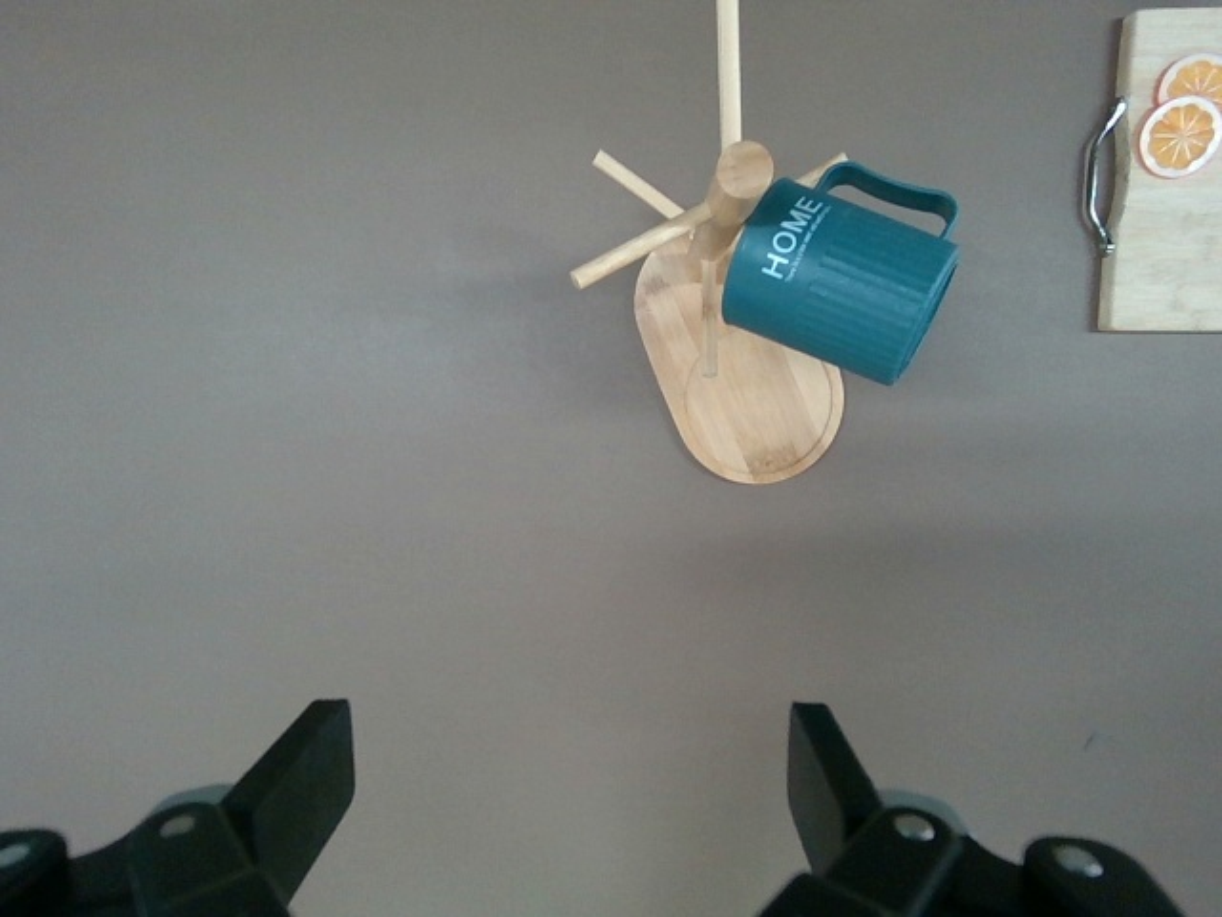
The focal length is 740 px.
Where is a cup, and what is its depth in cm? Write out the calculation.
Position in the image: (837, 281)
Edges: (747, 222), (942, 299)
Apparent span = √((942 − 747)² + (299 − 222)²) = 210 px
Actual span ≈ 10.1 cm
Distance from the camera = focal length × actual span / apparent span = 740 × 10.1 / 210 = 35.6 cm
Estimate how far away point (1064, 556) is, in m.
0.620
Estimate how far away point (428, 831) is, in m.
0.671
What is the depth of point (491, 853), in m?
0.672
